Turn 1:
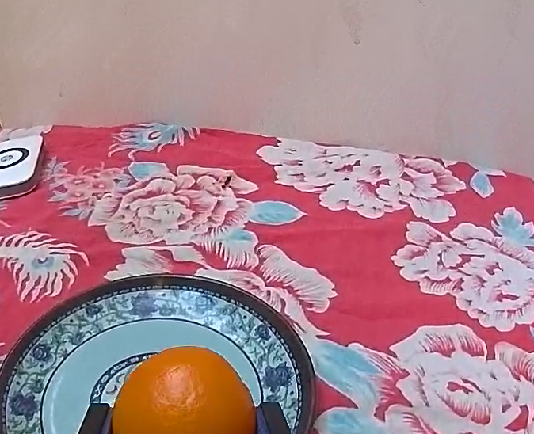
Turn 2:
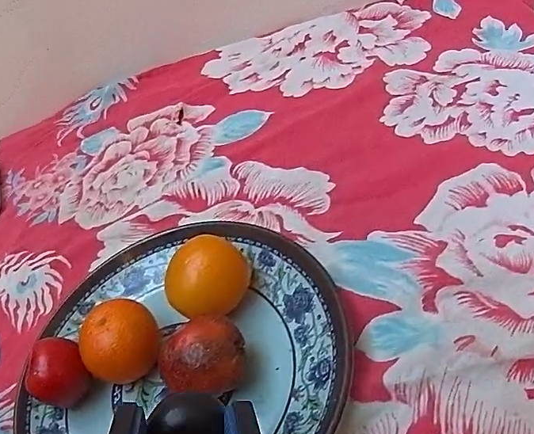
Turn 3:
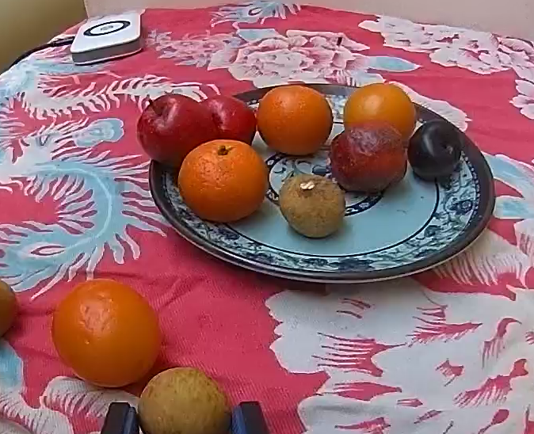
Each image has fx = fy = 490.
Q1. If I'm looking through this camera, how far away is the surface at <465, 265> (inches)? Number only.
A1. 6.8

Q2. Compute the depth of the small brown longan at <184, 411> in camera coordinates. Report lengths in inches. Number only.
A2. 4.3

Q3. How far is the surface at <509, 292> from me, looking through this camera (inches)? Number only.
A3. 6.4

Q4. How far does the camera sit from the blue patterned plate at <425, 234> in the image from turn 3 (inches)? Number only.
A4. 7.2

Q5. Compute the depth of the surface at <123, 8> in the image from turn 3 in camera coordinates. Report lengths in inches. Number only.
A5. 18.9

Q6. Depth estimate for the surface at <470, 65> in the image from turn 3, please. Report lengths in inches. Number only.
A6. 13.7

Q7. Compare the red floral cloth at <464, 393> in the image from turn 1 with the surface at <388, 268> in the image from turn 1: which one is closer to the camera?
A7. red floral cloth at <464, 393> in the image from turn 1

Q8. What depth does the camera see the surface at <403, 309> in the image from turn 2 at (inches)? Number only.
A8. 7.0

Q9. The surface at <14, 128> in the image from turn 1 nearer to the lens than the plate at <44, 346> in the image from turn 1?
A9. no

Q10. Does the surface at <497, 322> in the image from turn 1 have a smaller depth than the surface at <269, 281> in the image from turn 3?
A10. no

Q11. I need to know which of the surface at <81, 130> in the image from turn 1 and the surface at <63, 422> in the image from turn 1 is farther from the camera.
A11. surface at <81, 130> in the image from turn 1

